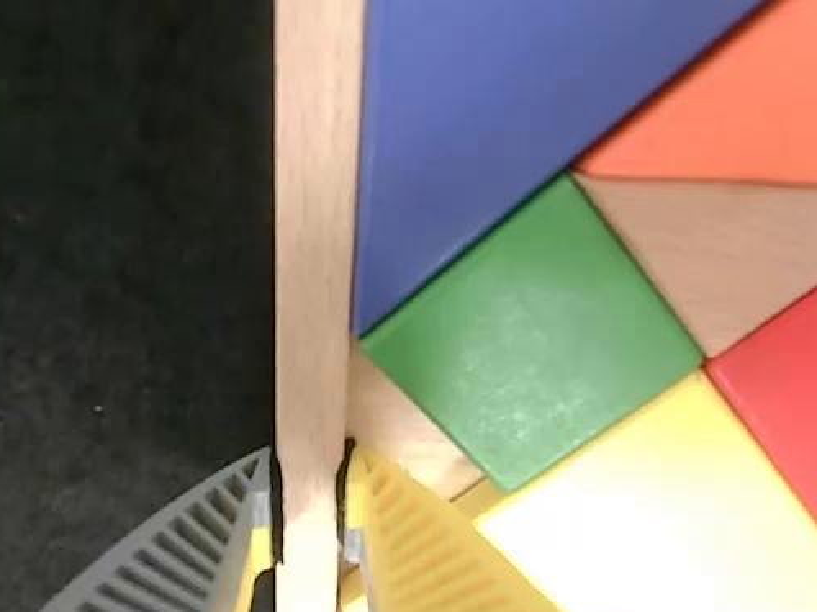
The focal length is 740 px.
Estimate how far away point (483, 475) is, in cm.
12.0
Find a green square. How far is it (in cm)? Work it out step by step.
Location: (528, 342)
Endpoints: (438, 424), (635, 267)
Span in the image = sqrt((635 - 438)^2 + (424 - 267)^2) = 252 px
Actual span: about 3.4 cm
Distance = focal length * actual span / span in the image = 740 * 3.4 / 252 = 10.0 cm
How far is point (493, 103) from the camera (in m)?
0.089
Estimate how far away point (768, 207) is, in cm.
9.6
